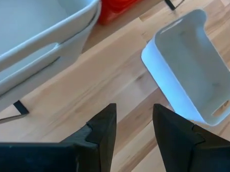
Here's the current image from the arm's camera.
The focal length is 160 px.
Q: What's the depth to the lone basket at x=197, y=77? Give it in metres. A rough figure will do. Digits only.
A: 0.38
Q: Estimate the left/right move needed to align the gripper with the lone basket at x=197, y=77. Give it in metres. A rough figure will do. Digits only. Use signs: + is right.
A: 0.16
